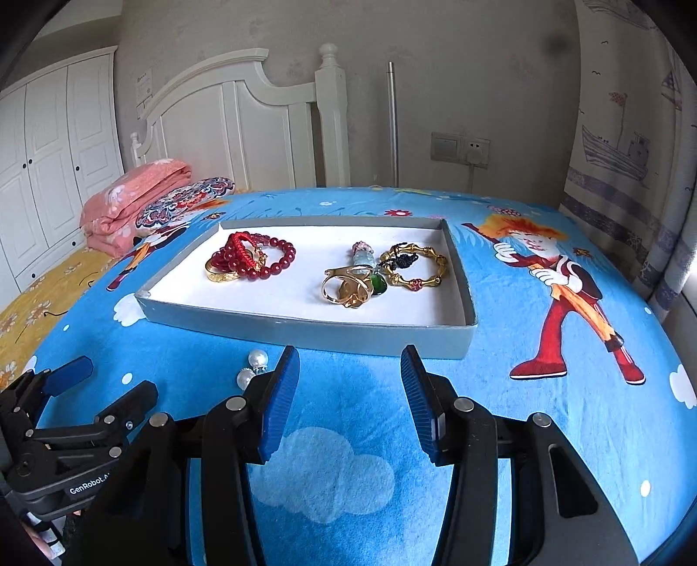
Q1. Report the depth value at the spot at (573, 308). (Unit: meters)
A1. Roughly 0.195 m.

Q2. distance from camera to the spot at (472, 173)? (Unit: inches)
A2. 27.0 in or so.

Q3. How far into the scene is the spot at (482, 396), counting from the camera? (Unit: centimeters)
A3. I'd estimate 14.3 cm.

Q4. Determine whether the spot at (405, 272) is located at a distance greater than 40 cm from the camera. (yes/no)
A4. No.

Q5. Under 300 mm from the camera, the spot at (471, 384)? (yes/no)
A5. Yes.

